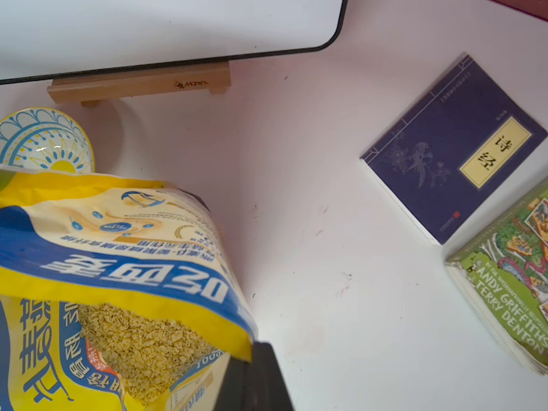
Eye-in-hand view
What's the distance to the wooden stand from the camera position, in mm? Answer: 329 mm
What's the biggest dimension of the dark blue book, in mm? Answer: 186 mm
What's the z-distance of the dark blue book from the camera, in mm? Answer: 380 mm
